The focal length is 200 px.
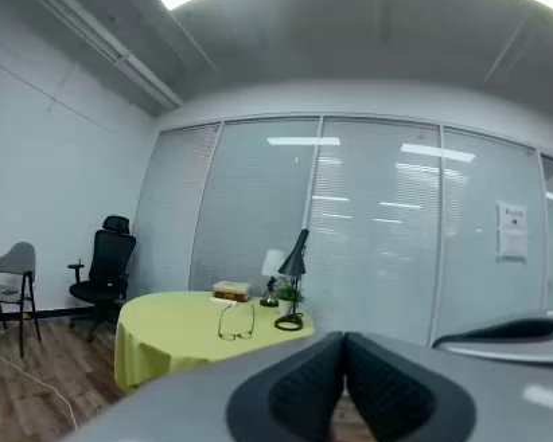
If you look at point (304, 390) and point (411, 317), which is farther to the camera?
point (411, 317)

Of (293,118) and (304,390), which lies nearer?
(304,390)

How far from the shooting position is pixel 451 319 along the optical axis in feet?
3.444

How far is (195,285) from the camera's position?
1961 mm

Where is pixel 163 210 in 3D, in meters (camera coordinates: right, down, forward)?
(-1.304, -0.128, 2.339)

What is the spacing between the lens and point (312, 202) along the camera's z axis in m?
1.661

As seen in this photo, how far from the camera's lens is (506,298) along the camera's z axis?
2.851ft

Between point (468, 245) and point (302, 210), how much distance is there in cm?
140.2

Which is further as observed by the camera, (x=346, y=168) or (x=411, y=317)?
(x=346, y=168)

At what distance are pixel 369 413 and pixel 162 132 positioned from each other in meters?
3.367

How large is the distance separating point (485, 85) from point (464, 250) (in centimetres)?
188.8

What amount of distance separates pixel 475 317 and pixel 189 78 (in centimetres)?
444.5

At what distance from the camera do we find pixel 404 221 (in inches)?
52.79

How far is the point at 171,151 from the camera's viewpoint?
2.508 metres

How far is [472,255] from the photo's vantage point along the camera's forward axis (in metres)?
1.065

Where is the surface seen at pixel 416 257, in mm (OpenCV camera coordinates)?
(1029, 274, 1254)

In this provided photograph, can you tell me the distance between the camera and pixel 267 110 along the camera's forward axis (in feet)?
6.708

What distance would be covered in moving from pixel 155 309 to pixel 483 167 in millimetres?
2526

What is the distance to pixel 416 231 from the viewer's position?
128.8 cm

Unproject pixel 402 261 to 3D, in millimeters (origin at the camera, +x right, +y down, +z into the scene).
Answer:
(928, 305, 1291)

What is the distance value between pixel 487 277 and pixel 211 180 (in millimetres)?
2672
